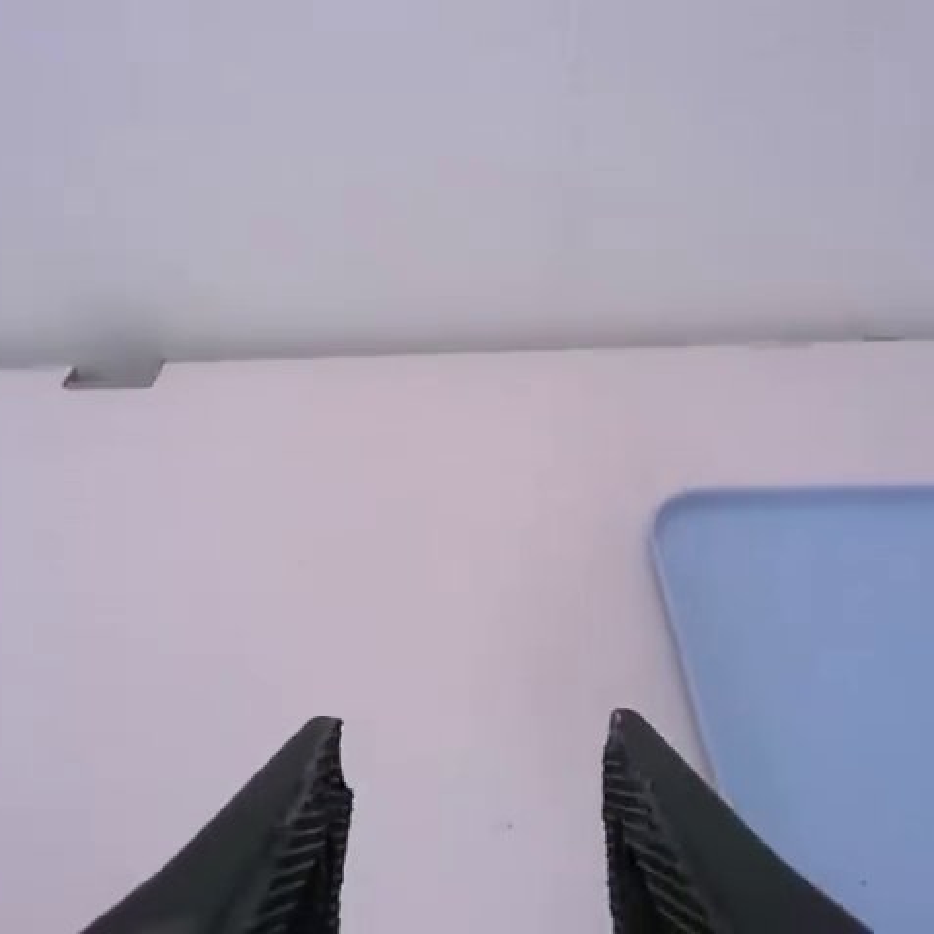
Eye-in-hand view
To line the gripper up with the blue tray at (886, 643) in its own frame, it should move 19.4 cm to the right and 15.4 cm down.
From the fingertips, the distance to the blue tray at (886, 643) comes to 32.9 cm.
